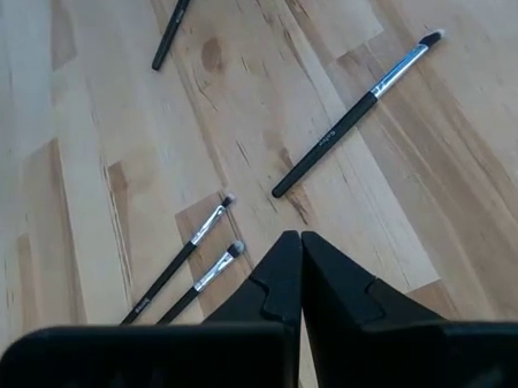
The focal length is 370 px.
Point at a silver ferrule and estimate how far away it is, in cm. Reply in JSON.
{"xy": [419, 50], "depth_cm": 21.7}
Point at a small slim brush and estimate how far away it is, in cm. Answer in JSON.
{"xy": [235, 250], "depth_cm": 22.6}
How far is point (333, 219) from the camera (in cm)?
21.1
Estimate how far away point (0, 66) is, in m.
0.378
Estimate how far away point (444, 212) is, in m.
0.191
